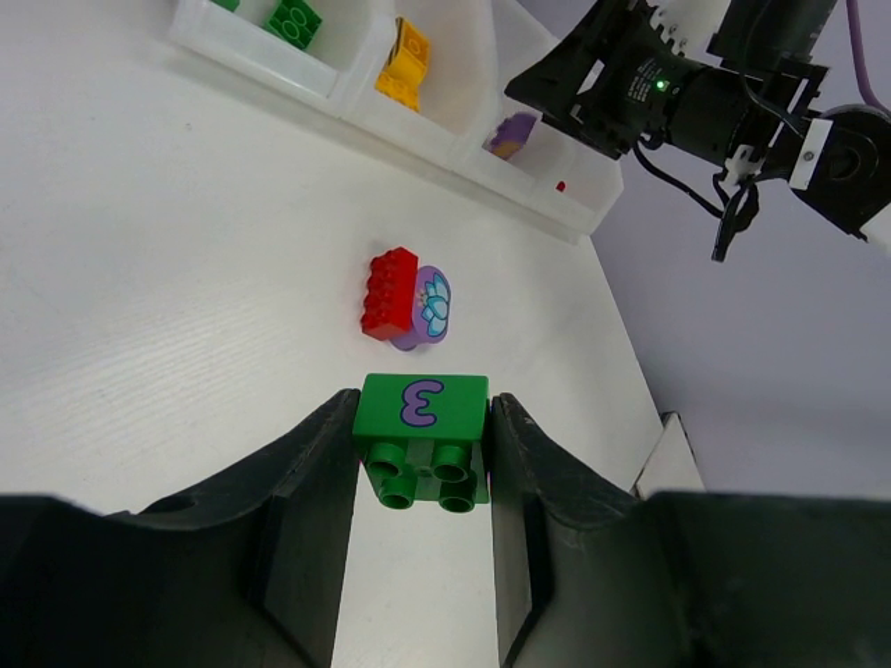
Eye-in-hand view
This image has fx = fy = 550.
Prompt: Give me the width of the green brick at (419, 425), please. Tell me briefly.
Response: Something like 3.0 cm.

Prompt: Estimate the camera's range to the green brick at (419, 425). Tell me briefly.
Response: Around 12.5 cm.

